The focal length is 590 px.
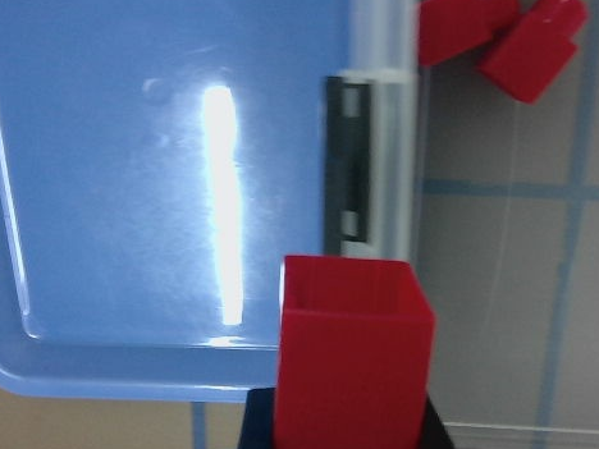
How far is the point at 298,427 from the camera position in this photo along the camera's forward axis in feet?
0.425

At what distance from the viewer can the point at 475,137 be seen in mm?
358

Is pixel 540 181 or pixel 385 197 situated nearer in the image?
pixel 385 197

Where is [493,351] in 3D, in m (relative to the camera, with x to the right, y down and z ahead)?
(0.129, 0.085, 0.401)

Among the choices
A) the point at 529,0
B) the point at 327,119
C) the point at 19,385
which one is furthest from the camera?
the point at 19,385

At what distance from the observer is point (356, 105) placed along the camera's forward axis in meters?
0.196

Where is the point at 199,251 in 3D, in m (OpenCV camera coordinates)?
(-0.066, 0.018, 0.391)

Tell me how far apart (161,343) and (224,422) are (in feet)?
0.249

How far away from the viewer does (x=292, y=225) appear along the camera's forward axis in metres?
0.383

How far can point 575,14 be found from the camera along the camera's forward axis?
309mm

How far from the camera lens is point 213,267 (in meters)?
0.394

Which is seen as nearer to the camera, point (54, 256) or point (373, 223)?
point (373, 223)

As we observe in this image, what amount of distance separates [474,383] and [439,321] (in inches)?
2.06

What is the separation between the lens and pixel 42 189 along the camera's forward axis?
382 mm

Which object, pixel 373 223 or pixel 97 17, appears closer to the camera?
pixel 373 223

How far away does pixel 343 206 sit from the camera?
0.684ft

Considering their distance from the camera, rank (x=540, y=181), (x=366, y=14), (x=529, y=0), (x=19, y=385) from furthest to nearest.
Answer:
(x=19, y=385) > (x=540, y=181) > (x=529, y=0) > (x=366, y=14)

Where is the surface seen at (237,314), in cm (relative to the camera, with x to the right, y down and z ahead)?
(-4.2, 6.1, 40.4)

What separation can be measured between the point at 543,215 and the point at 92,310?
0.303 meters

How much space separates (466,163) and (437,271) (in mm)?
73

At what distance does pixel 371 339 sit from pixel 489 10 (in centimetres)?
24.0

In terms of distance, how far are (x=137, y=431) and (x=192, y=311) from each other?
109 mm

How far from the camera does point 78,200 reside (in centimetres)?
38.4
